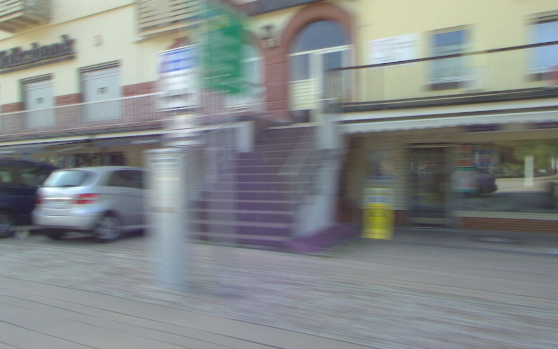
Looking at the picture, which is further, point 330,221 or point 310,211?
point 330,221

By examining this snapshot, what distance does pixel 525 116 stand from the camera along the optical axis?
858 centimetres

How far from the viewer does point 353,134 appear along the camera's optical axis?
11.5m

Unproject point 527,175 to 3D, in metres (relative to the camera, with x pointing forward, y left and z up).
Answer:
(10.94, -6.01, -0.03)

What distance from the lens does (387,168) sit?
39.1 ft

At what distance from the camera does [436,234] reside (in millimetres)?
10789

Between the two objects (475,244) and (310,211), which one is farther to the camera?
(475,244)

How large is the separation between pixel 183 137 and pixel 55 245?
4.59 metres

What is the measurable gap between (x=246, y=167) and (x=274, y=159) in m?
0.68

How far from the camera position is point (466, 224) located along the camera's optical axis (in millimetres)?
11230

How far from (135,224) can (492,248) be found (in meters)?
7.56

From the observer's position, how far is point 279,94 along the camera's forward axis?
13132 millimetres

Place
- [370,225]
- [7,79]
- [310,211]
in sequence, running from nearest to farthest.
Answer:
1. [310,211]
2. [370,225]
3. [7,79]

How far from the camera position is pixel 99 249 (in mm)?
7343

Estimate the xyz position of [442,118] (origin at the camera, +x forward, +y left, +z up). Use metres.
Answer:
(10.84, -4.00, 1.35)

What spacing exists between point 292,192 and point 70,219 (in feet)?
14.7

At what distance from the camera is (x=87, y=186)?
25.8 ft

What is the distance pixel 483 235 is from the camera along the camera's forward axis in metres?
10.5

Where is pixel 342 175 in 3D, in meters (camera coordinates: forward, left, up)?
(12.67, -1.85, -0.03)

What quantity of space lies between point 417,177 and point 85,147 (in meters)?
10.5

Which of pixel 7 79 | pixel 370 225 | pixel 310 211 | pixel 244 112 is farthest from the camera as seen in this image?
pixel 7 79

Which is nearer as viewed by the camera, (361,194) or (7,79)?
(361,194)

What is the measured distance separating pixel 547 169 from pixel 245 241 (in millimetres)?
8010
